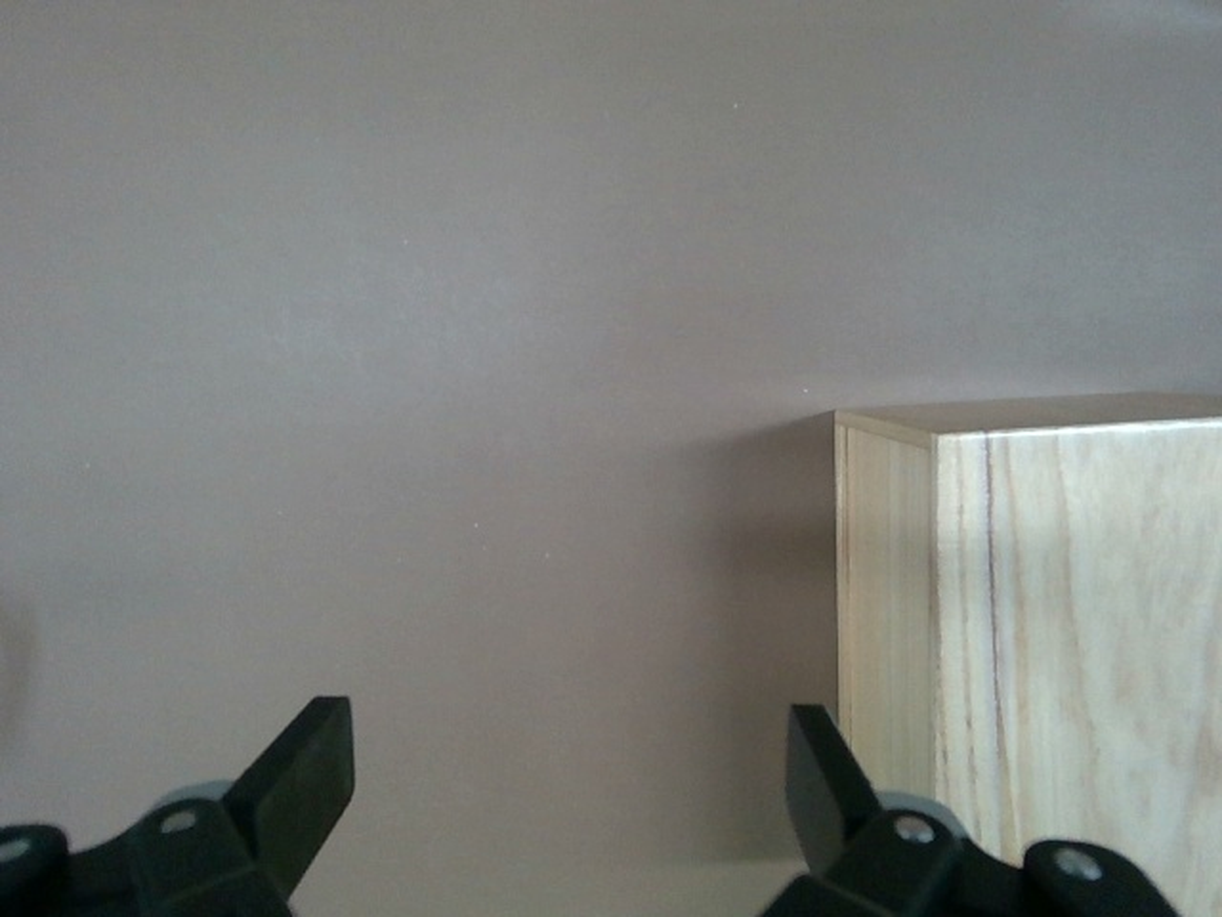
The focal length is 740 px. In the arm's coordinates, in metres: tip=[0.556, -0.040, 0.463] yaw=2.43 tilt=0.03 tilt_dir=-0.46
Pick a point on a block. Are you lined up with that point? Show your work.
Block: pixel (1028, 545)
Going straight down, the gripper lands at: (619, 488)
Offset right in the picture ~ 0.235 m
Offset up in the picture ~ -0.010 m
Picture right, in the arm's axes = (cos(yaw), sin(yaw)) = (cos(2.43), sin(2.43)) = (-0.757, 0.653)
Picture up, in the arm's axes = (-sin(yaw), cos(yaw)) = (-0.653, -0.757)
Move = offset right * picture right + offset up * picture up = 0.235 * (-0.757, 0.653) + (-0.010) * (-0.653, -0.757) = (-0.171, 0.161) m
New position = tip + move = (0.556, -0.040) + (-0.171, 0.161) = (0.385, 0.121) m
Length of the move = sqrt((-0.171)**2 + 0.161**2) = 0.235 m
Lined up (within 0.02 m)? 0.235 >= 0.02, so no
